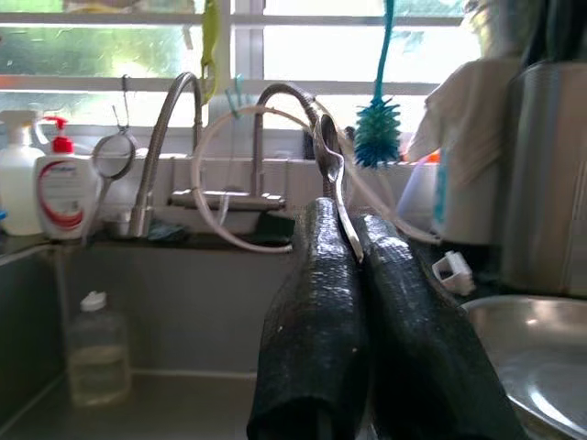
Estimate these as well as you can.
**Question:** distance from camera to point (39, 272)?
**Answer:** Approximately 546 millimetres.

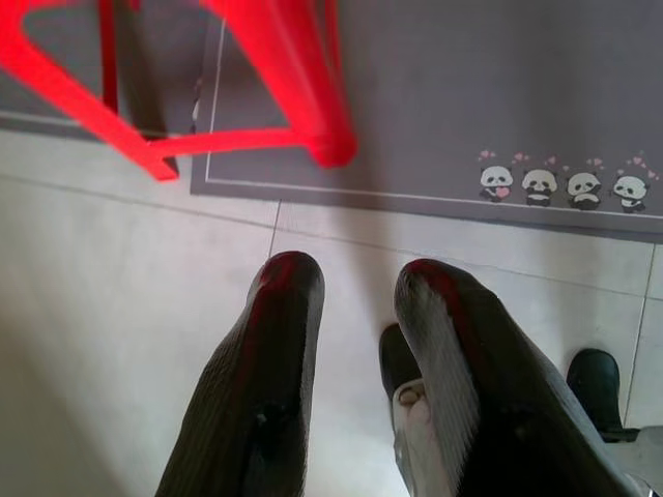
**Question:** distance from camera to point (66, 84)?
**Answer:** Approximately 390 millimetres.

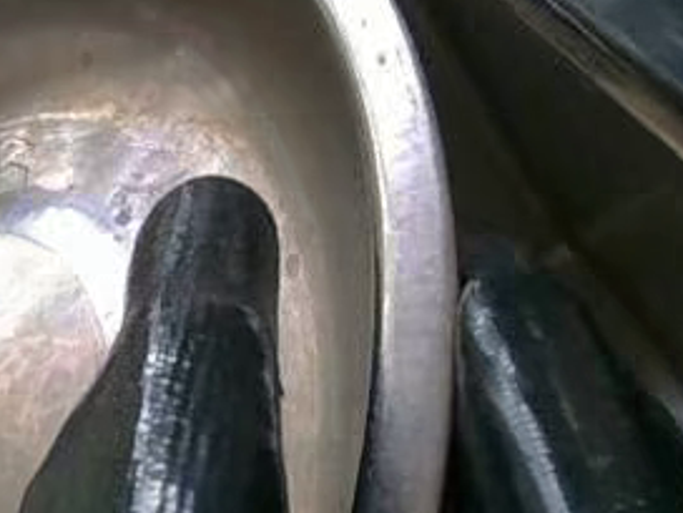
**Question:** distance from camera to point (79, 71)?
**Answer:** Approximately 170 millimetres.

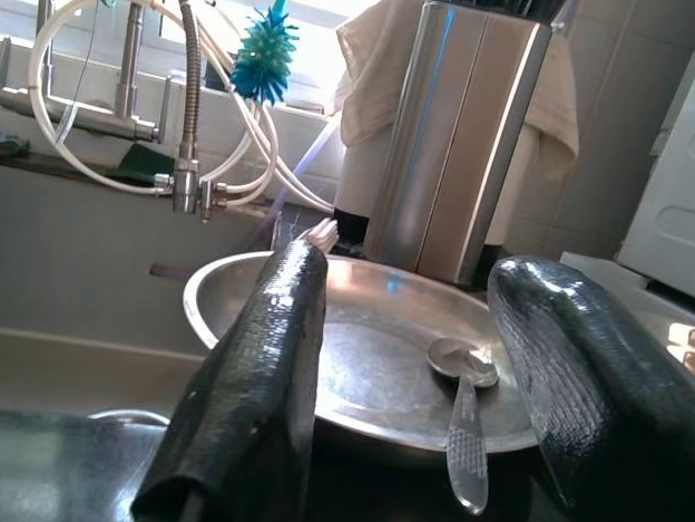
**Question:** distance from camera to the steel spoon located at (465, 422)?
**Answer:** Approximately 175 millimetres.

